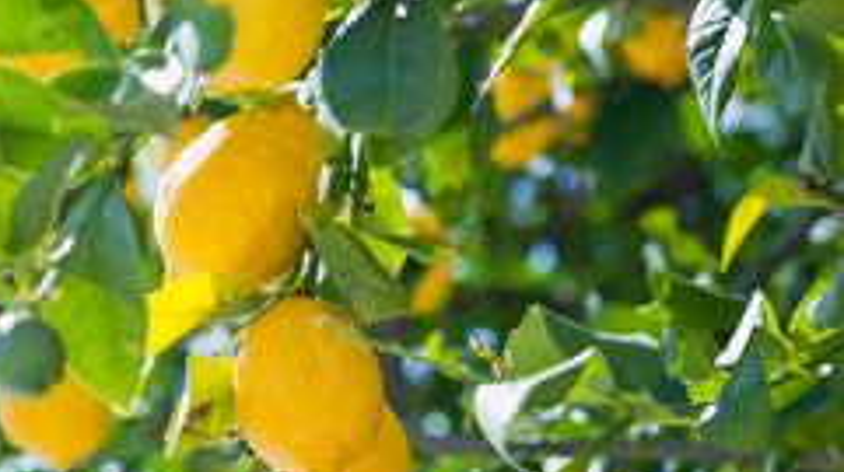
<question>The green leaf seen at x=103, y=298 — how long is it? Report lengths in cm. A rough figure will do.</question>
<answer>8</answer>
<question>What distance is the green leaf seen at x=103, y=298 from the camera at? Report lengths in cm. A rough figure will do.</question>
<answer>95</answer>
